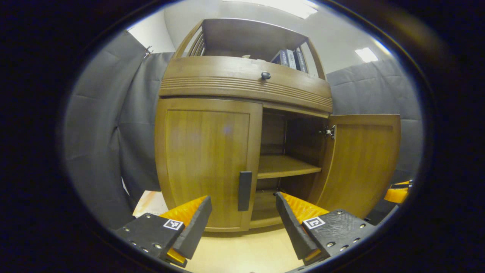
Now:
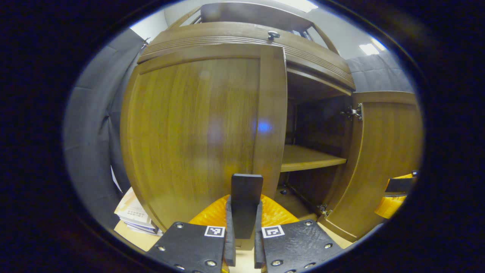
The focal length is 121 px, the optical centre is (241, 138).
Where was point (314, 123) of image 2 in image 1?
[299, 137]
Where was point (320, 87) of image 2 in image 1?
[301, 114]
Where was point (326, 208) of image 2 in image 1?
hidden
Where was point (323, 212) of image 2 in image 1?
hidden
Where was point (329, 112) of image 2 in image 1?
[310, 129]
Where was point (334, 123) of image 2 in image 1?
[314, 139]
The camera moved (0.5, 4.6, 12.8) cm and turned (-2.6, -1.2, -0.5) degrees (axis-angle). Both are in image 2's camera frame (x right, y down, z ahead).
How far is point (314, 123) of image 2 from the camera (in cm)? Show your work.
In image 1: (299, 137)
Lens distortion: too large to triangulate
Depth ≈ 43.9 cm
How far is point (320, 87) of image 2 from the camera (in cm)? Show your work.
In image 1: (301, 114)
Lens distortion: too large to triangulate
Depth ≈ 25.2 cm
